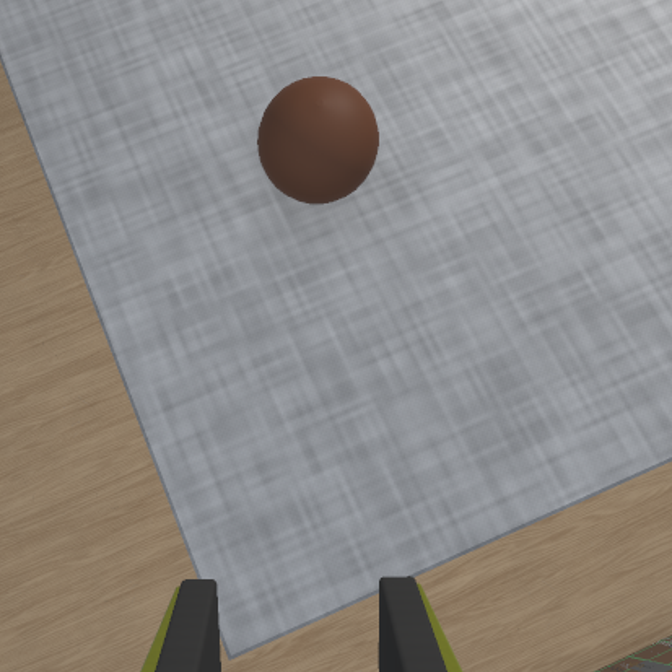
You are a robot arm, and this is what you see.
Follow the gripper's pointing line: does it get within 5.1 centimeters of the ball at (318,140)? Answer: No.
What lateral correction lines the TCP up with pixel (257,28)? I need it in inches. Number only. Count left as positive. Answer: 0.9
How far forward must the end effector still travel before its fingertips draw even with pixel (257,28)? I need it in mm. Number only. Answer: 384
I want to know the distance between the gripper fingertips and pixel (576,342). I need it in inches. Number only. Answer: 12.7
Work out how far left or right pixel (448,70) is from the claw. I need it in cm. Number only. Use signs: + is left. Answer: -9.6
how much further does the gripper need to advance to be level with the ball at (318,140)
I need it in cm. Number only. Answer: 27.1
